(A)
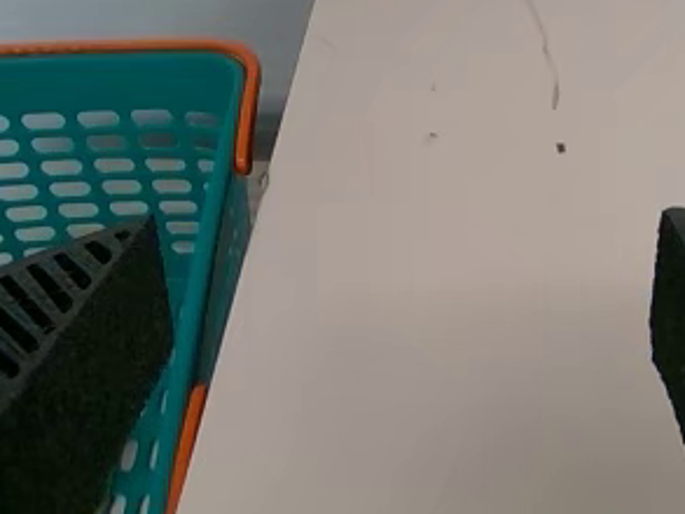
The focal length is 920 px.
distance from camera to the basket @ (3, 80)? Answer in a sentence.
The distance from the camera to the basket @ (3, 80) comes out to 22.7 inches.
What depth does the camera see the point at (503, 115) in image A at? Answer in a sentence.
The point at (503, 115) in image A has a depth from the camera of 16.3 inches.
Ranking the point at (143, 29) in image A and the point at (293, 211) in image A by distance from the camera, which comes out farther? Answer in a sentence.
Between the point at (143, 29) in image A and the point at (293, 211) in image A, the more distant from the lens is the point at (143, 29) in image A.
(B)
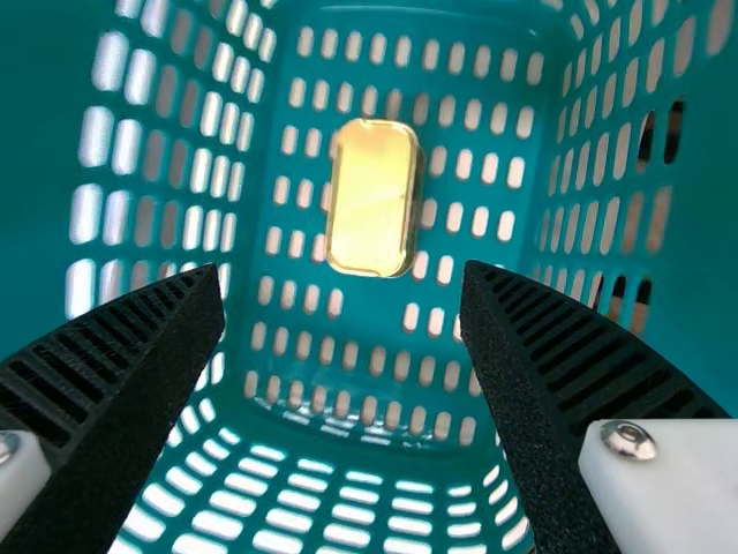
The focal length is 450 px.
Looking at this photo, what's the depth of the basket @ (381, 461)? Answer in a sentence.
Seen from the camera, the basket @ (381, 461) lies at a depth of 12.4 inches.
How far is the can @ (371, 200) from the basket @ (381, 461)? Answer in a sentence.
Going straight from the can @ (371, 200) to the basket @ (381, 461) covers 7.1 inches.
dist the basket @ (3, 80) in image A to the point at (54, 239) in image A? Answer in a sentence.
In the real scene, the basket @ (3, 80) in image A and the point at (54, 239) in image A are separated by 4.9 inches, point to point.
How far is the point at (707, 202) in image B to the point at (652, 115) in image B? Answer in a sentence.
A string stretched from the point at (707, 202) in image B to the point at (652, 115) in image B would measure 2.3 inches.
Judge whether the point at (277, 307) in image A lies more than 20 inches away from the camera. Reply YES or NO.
NO
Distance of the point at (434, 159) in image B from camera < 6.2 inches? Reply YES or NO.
NO
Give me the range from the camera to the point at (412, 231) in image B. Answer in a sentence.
From where the picture was taken, the point at (412, 231) in image B is about 11.6 inches away.
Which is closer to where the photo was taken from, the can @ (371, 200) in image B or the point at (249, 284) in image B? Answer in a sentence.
In the comparison between the can @ (371, 200) in image B and the point at (249, 284) in image B, the closer to the camera is the can @ (371, 200) in image B.
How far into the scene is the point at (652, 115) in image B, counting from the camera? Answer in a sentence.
By my estimate, the point at (652, 115) in image B is 7.4 inches from the camera.
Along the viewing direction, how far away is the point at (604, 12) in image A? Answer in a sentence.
The point at (604, 12) in image A appears at a camera distance of 18.0 inches.
